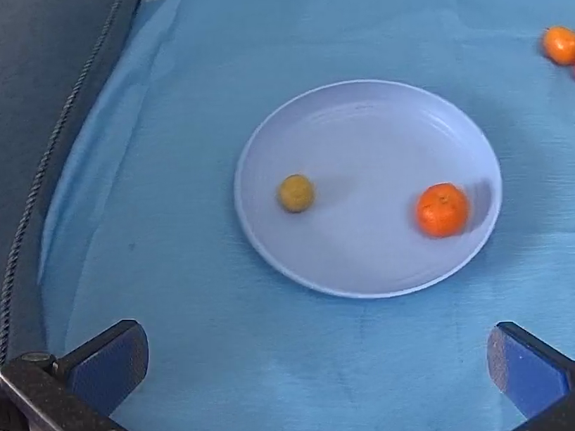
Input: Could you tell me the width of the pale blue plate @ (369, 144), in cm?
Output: About 19.7 centimetres.
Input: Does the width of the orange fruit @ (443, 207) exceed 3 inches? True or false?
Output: False.
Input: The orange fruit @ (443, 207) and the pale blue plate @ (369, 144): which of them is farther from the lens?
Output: The pale blue plate.
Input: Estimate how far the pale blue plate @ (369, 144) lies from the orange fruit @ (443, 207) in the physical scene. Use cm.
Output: About 9.1 centimetres.
